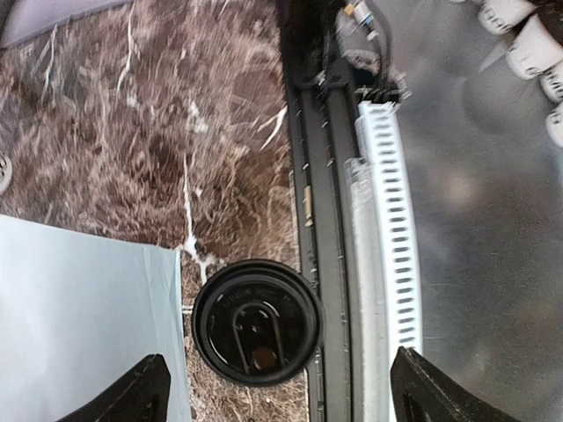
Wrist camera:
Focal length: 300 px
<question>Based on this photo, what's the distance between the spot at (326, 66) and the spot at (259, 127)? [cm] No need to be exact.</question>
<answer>Around 12 cm</answer>
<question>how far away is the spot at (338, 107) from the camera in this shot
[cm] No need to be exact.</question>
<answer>Around 33 cm</answer>
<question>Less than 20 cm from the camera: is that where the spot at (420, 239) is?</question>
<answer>No</answer>
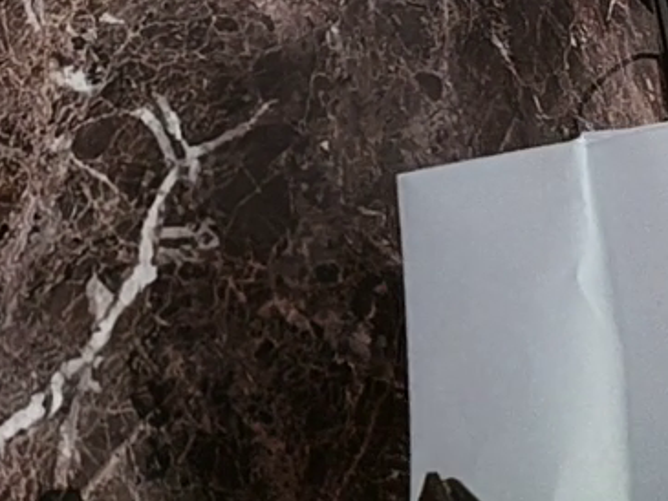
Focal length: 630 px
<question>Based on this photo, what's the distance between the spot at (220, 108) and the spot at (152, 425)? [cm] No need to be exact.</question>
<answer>Around 11 cm</answer>
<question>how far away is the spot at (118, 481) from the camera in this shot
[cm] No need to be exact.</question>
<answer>Around 17 cm</answer>
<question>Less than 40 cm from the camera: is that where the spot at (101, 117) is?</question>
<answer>Yes</answer>
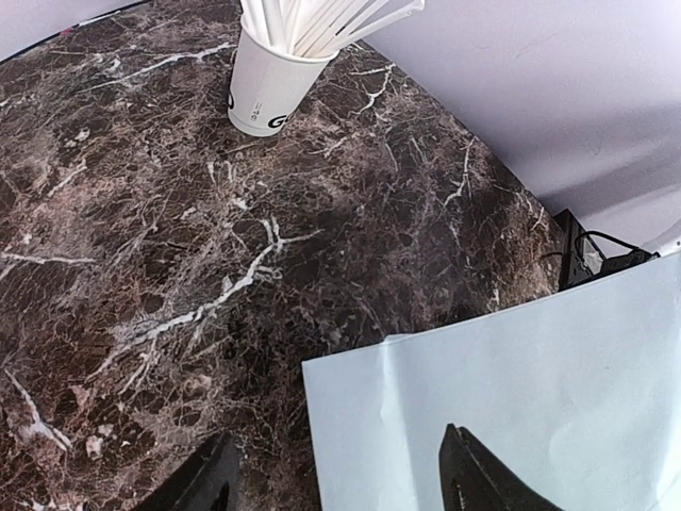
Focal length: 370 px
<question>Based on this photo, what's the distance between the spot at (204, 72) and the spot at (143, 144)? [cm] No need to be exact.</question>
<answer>Around 12 cm</answer>
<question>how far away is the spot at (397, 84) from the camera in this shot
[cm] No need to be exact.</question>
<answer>Around 50 cm</answer>
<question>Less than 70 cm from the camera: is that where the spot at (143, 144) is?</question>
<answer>Yes</answer>
